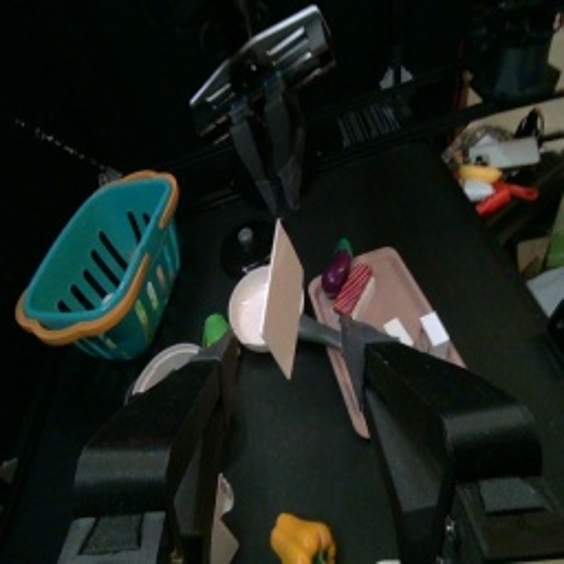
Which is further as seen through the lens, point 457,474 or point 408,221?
point 408,221

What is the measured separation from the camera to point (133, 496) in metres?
0.069

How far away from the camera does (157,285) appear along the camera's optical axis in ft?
1.954

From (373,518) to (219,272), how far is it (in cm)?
41.1

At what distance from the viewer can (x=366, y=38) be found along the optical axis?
2.685 ft

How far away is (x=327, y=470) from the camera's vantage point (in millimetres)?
408

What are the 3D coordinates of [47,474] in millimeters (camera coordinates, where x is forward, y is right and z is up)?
(508, -350, -212)

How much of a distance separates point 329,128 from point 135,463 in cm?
85.3

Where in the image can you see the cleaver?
[276,287]

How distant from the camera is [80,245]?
62.6 centimetres

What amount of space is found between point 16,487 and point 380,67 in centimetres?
96.2

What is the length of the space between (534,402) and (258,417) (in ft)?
1.094

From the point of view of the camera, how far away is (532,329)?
445mm

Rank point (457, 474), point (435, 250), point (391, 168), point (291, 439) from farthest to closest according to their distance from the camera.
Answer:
point (391, 168) → point (435, 250) → point (291, 439) → point (457, 474)

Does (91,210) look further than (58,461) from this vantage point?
Yes

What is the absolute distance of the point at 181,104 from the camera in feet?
2.858

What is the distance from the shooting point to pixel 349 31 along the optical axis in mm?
810

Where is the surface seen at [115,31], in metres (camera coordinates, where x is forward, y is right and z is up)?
(0.774, -0.378, 0.430)
